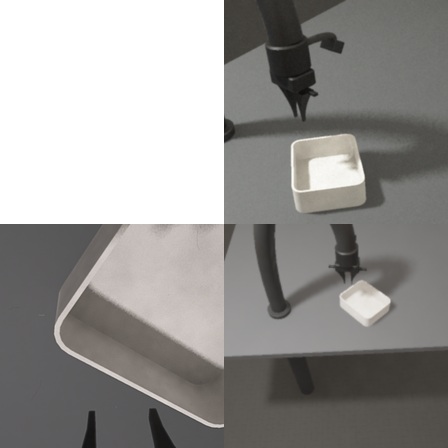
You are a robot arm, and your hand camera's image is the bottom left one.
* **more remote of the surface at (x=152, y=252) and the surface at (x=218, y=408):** the surface at (x=218, y=408)
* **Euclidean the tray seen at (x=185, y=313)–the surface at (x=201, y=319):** 1.4 centimetres
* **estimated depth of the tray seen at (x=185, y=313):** 24.5 centimetres
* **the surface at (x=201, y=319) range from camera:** 24.9 centimetres
